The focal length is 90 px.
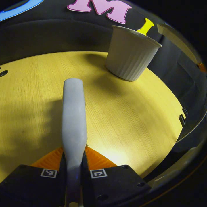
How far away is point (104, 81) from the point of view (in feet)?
1.052

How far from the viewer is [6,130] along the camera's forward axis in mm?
111

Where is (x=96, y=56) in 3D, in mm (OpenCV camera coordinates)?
(-20, -285, 435)

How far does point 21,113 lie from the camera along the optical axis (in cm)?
15.3

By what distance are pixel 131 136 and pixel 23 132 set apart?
0.878 ft

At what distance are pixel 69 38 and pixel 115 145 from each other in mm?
479

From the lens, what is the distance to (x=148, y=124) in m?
0.279

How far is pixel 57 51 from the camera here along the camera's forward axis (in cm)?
34.7

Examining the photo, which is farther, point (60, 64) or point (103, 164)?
point (60, 64)

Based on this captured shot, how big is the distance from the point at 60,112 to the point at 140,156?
261 millimetres

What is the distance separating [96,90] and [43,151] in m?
0.233

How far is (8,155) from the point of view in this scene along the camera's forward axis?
0.083 m

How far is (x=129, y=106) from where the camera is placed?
0.290 meters

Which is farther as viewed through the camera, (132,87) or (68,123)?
(132,87)

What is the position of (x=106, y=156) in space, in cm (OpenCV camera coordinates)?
(1.6, 13.3, 17.9)

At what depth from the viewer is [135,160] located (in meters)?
0.196

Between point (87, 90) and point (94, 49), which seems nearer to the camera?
point (87, 90)
